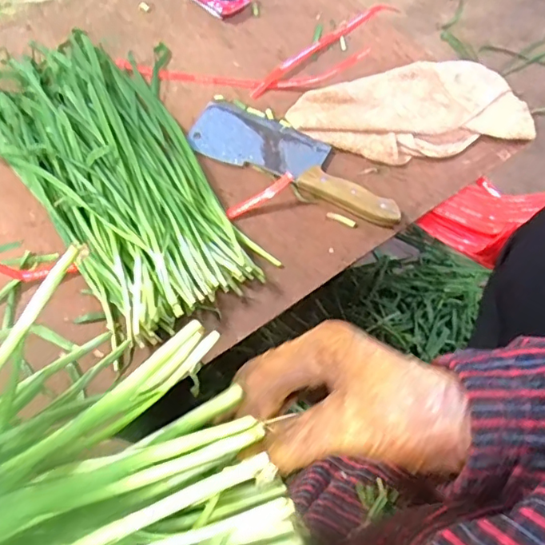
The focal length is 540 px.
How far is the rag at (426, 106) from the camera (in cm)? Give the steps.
Edge pixels: (295, 128), (508, 84)
Actual span ≈ 26.9 cm
Apparent span = √((508 − 295)² + (128 − 84)²) = 217 px
Depth = focal length × actual span / apparent span = 540 × 26.9 / 217 = 66.9 cm
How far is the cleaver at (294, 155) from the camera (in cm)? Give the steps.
Edge pixels: (191, 127), (400, 211)
Actual span ≈ 27.1 cm
Apparent span = √((400 − 191)² + (211 − 127)²) = 225 px
Depth = focal length × actual span / apparent span = 540 × 27.1 / 225 = 65.0 cm
